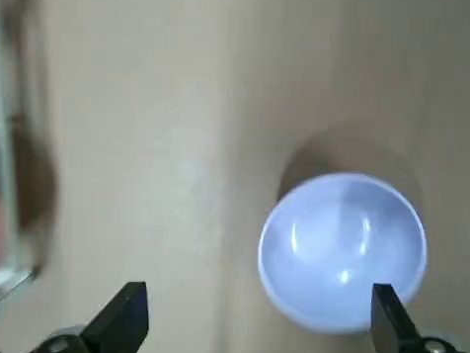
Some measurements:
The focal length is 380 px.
Robot self-check: advance 20 inches in gripper direction; still short of the bowl at 343,234? (yes/no)
no

Is my end effector aligned on the bowl at 343,234 inside 1.4 inches? (yes/no)
no

